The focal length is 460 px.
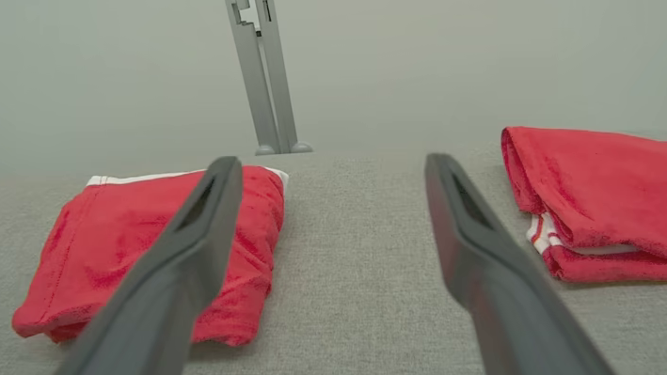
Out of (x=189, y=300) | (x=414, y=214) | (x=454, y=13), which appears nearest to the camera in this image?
(x=189, y=300)

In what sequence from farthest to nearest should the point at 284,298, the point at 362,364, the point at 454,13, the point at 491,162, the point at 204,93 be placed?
the point at 204,93, the point at 454,13, the point at 491,162, the point at 284,298, the point at 362,364

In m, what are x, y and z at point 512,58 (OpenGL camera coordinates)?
(0.292, 0.210, -0.747)

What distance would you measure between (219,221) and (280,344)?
216 millimetres

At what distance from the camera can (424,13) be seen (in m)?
0.721

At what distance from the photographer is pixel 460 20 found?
72.1cm

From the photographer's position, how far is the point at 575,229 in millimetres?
289

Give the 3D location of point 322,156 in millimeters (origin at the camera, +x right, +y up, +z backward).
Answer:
(-13, 35, -520)

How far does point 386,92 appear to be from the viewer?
31.37 inches

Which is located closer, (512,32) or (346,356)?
(346,356)

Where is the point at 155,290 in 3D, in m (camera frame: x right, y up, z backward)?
(-0.028, -0.016, -0.075)

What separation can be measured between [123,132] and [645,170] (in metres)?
0.847

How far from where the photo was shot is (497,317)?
0.244 ft

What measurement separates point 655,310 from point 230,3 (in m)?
0.696

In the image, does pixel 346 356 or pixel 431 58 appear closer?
pixel 346 356

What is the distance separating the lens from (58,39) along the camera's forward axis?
2.626ft

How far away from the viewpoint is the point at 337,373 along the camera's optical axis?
0.884 ft

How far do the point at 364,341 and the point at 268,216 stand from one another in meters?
0.113

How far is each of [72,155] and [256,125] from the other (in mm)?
403

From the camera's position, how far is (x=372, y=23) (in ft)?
2.415

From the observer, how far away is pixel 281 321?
304 millimetres

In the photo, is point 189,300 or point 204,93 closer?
point 189,300

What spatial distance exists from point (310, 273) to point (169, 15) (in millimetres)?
614
